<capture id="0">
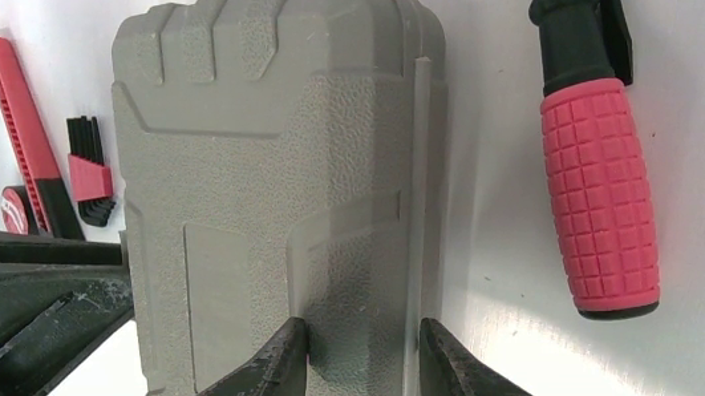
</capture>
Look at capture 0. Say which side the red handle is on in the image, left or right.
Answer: right
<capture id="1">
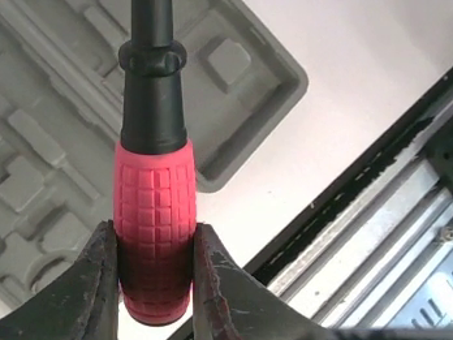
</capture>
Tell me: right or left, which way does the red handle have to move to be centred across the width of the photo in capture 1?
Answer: right
